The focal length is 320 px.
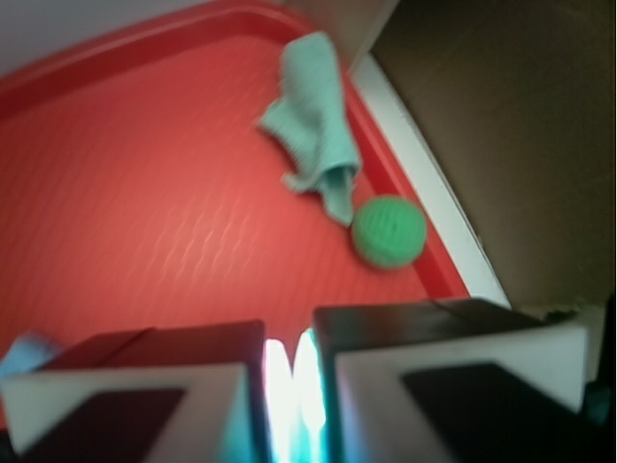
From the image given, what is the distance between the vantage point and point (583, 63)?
123mm

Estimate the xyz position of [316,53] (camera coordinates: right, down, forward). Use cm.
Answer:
(1.4, -10.6, 18.0)

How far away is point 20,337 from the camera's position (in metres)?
0.15

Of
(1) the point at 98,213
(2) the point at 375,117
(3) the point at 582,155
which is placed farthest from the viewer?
(2) the point at 375,117

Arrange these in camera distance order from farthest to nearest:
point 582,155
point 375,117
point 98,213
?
point 375,117, point 98,213, point 582,155

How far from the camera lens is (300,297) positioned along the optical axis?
187 mm

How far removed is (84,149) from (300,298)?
152 millimetres

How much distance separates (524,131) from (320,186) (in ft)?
0.38

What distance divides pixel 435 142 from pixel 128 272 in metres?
0.21

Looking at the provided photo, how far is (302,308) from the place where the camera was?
0.612ft

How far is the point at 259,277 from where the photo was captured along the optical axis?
0.18 metres

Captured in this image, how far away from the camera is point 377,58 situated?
0.23m

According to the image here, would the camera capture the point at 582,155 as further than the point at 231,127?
No

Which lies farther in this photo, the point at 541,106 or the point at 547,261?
the point at 547,261

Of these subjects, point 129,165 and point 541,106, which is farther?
point 129,165

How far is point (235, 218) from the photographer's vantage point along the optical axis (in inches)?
7.37

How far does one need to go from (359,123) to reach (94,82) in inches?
6.46

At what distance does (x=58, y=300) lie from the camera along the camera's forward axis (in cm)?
16.2

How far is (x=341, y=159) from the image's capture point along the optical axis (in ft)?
0.53

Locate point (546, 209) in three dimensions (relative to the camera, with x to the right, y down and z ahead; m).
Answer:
(0.144, -0.015, 0.171)

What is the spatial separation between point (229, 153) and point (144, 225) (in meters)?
0.07

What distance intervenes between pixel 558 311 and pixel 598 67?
0.14m

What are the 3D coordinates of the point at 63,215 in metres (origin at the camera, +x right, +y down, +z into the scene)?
(-0.127, -0.011, 0.169)
